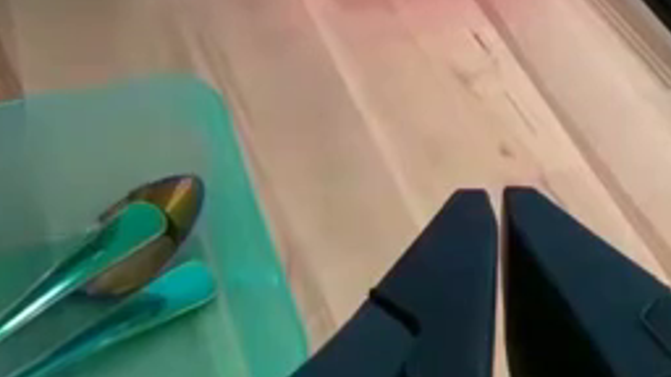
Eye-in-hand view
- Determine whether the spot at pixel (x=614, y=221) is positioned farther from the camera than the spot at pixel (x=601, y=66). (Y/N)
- N
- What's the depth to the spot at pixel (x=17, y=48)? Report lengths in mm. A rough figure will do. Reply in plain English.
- About 385mm from the camera.
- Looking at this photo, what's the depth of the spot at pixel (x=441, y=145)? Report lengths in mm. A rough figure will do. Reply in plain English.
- It's 373mm away.
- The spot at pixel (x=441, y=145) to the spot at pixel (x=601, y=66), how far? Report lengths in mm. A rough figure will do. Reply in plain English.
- My estimate is 105mm.
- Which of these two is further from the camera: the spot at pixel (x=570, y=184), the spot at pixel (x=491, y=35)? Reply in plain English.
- Probably the spot at pixel (x=491, y=35).
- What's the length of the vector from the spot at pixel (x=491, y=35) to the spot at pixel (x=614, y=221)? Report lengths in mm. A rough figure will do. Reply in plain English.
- About 120mm apart.
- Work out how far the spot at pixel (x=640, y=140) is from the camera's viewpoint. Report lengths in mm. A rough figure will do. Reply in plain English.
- Roughly 386mm from the viewpoint.
